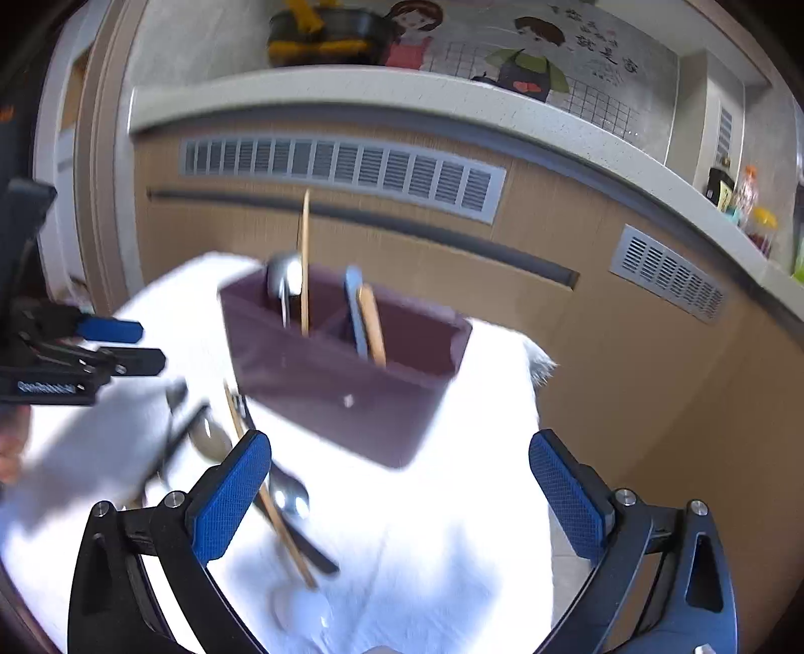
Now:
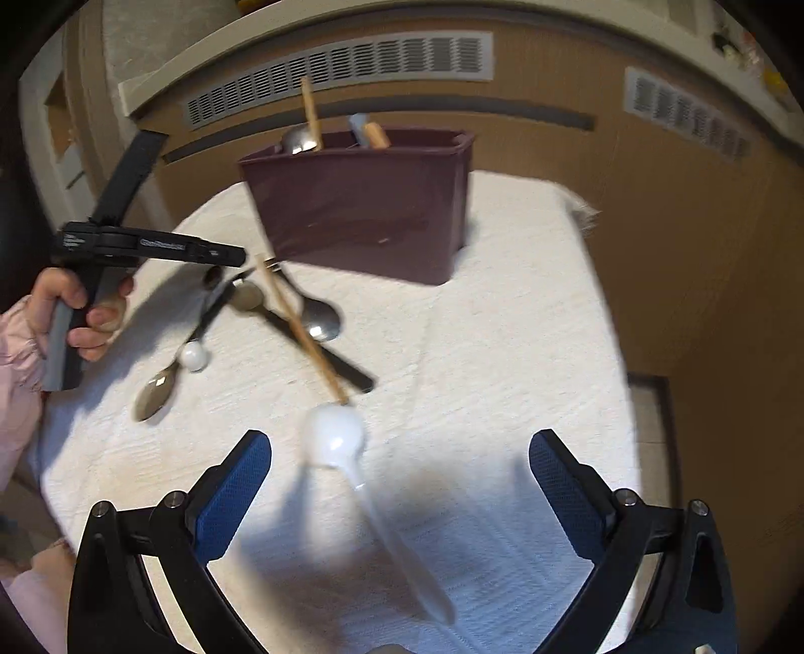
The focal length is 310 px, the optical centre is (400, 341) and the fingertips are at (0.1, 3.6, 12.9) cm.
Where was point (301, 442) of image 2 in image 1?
[272, 612]
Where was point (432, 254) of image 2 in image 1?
[400, 448]
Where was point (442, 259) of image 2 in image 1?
[410, 453]
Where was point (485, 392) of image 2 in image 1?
[432, 584]
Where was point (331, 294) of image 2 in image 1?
[298, 465]
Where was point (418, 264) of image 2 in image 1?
[385, 451]
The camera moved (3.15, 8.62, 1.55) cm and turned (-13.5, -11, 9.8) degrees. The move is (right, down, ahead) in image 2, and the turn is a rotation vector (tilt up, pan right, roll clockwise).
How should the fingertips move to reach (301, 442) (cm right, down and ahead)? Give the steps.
Same point in image 1: (272, 612)
Lens distortion: too large to triangulate
Depth by eye ≈ 15.9 cm
Right of the camera ≈ -5.5 cm
Down from the camera ≈ 5.6 cm
Offset = (right, down, depth) − fingertips = (-5.5, 5.6, 15.9) − (0.1, 3.6, 12.9) = (-5.6, 2.0, 3.0) cm
Would the fingertips close on that exact spot? no
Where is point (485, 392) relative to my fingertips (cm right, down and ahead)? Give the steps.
Same point in image 1: (432, 584)
Lens distortion: too large to triangulate
Depth by eye ≈ 17.2 cm
Right of the camera ≈ 4.9 cm
Down from the camera ≈ 2.9 cm
Offset = (right, down, depth) − fingertips = (4.9, 2.9, 17.2) − (0.1, 3.6, 12.9) = (4.8, -0.7, 4.3) cm
Would the fingertips close on that exact spot? no
